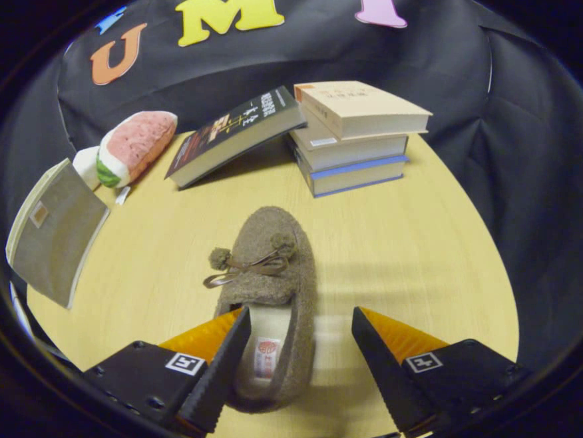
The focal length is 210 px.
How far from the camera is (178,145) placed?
521mm

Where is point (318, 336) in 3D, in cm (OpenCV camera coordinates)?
(2.3, 12.5, 17.0)

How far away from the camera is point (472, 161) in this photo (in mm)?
515

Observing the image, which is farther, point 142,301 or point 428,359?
point 142,301

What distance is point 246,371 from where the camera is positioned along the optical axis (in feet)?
0.463

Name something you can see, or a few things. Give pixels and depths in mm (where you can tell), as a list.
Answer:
- desk (408, 253): 221 mm
- brown slipper (271, 293): 156 mm
- storage box (54, 234)

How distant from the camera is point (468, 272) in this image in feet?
0.600

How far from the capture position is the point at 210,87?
0.523 m

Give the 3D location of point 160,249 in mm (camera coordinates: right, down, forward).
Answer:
(-195, 51, 271)

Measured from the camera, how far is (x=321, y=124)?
0.298 m

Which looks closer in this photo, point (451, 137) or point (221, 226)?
point (221, 226)

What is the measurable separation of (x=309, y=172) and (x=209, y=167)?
0.558 feet

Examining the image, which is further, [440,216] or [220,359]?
[440,216]

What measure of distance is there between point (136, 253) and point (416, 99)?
852 millimetres

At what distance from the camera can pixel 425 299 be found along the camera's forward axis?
0.175 m

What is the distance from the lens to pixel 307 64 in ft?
1.532

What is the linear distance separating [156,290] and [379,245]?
288 mm

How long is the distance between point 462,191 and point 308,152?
0.283 meters
